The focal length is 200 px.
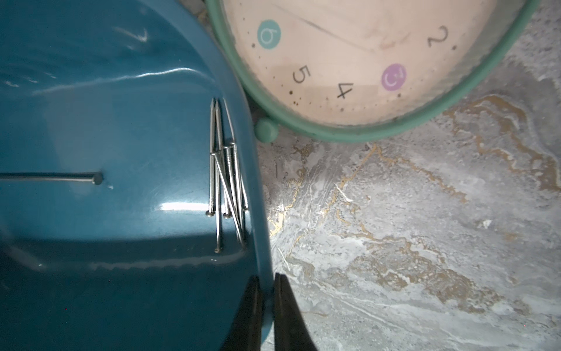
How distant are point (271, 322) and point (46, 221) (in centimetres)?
20.4

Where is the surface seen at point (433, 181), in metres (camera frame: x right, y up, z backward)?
(0.109, -0.005, -0.133)

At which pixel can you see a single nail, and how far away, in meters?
[52,177], 0.146 meters

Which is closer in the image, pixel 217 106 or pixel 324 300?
pixel 217 106

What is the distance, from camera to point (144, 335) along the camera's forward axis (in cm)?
11.8

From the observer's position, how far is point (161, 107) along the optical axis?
12.7cm

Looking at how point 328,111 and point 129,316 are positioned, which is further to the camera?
point 129,316

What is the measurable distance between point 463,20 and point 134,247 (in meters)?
0.237

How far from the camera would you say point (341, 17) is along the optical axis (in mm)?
87

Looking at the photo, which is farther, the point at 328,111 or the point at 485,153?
the point at 485,153

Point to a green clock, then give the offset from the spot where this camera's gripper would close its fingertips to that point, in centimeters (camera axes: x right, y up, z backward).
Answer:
(348, 60), offset (3.5, 10.0, 0.3)

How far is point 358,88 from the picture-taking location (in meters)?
0.094

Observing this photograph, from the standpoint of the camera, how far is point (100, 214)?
155mm

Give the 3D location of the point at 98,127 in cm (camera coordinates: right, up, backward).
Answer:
(-11.9, 3.0, -13.5)

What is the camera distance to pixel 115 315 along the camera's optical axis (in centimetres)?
13.2

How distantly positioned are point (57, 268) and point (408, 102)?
0.276m

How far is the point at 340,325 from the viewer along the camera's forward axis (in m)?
0.179

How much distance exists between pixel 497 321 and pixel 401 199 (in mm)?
141

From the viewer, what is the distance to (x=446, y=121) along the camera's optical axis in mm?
121
